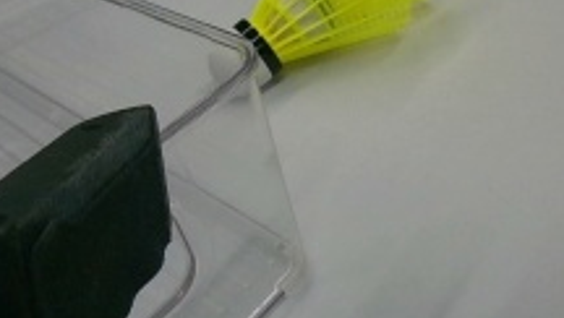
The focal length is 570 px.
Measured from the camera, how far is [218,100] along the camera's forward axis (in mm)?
114

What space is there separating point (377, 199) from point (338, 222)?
0.016m

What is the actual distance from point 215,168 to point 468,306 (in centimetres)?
8.4

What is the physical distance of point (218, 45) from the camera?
0.129 meters

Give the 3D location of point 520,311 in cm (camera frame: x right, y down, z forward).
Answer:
(6.7, 4.3, 15.0)

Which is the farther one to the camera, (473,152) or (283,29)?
(283,29)

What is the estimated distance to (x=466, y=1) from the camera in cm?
27.2

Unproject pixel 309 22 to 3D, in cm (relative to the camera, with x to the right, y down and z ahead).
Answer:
(1.2, -5.8, 24.2)

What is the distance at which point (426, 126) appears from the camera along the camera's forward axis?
0.212 meters

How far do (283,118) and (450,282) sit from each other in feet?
0.333

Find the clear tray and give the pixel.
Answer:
[16, 108]

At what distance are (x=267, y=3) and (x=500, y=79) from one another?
0.340 ft

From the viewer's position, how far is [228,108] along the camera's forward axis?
0.117m

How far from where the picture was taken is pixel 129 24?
15.6cm

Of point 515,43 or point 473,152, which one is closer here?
point 473,152

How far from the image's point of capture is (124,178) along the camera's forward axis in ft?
0.272

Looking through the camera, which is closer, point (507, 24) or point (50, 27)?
point (50, 27)

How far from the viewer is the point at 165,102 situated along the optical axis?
176 millimetres
